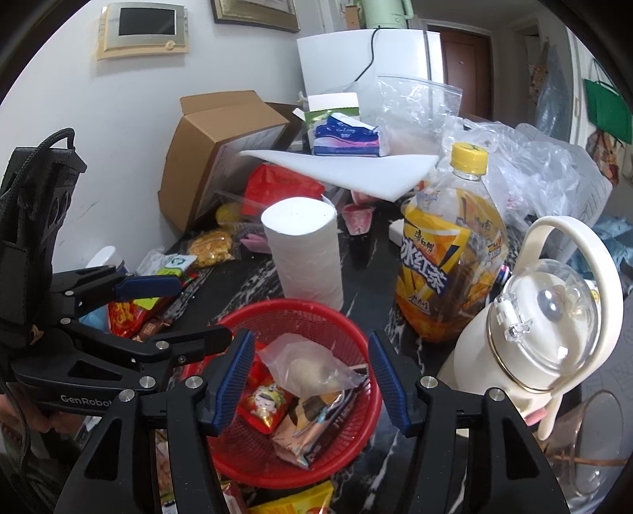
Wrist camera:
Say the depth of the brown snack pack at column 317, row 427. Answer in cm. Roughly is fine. 15 centimetres
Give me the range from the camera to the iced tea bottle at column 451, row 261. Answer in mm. 162 millimetres
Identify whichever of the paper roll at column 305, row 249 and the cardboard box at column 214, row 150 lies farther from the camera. The cardboard box
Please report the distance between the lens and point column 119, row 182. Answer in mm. 335 millimetres
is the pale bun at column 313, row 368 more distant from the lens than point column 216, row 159 No
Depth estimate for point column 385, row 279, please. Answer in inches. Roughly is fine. 13 inches
